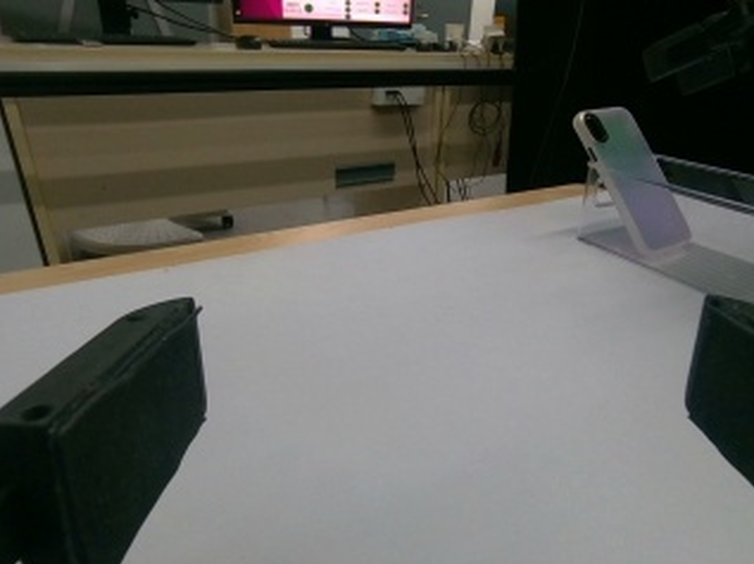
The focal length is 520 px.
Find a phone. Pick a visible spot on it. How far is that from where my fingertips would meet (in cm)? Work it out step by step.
Where the fingertips would meet: at (432, 319), depth ~ 11.4 cm
Phone: at (624, 160), depth ~ 45.9 cm
Forward = object depth - fingertip depth = 45.9 - 11.4 = 34.5 cm
Right of the fingertips ~ 20.1 cm
Down from the fingertips ~ -11.9 cm
Distance = sqrt(forward**2 + right**2 + down**2) = sqrt(34.5**2 + 20.1**2 + (-11.9)**2) = 41.7 cm
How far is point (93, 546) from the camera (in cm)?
6.2
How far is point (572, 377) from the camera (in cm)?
28.9
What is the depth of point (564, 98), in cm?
139.1
